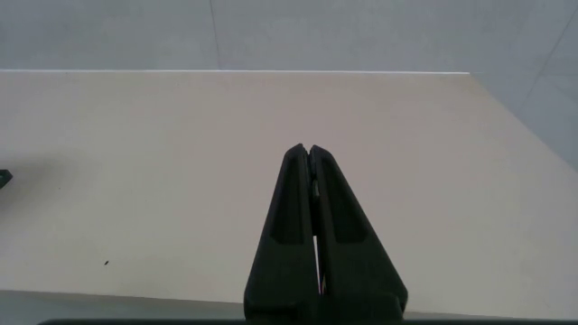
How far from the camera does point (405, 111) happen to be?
556mm

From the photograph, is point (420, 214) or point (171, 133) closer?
point (420, 214)

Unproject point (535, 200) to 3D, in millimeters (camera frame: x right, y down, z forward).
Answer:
(342, 53, 400)

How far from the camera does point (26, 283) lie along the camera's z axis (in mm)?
337

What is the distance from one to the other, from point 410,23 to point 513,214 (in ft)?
1.471

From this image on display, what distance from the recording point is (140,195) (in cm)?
42.1

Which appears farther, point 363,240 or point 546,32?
point 546,32

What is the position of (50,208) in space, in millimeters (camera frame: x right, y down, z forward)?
(-334, 66, 411)

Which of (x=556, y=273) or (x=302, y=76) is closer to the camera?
(x=556, y=273)

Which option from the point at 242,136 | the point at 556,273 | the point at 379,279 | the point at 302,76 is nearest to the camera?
the point at 379,279

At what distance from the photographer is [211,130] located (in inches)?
20.56

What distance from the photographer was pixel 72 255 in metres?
0.358

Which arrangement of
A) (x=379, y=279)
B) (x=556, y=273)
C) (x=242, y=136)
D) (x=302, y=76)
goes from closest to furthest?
(x=379, y=279) < (x=556, y=273) < (x=242, y=136) < (x=302, y=76)

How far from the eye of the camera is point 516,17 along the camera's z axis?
2.001 feet

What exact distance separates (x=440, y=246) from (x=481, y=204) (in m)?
0.102

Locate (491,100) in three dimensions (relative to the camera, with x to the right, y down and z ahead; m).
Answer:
(0.410, -0.124, 0.583)

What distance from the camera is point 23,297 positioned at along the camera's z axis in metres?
0.327

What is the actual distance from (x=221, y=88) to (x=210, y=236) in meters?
0.359

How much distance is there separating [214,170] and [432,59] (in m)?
0.567

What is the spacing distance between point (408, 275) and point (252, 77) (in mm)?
504

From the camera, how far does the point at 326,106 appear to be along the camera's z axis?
0.568m

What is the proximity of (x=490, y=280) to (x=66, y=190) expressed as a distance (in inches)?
22.56

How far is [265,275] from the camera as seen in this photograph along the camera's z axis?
65 millimetres
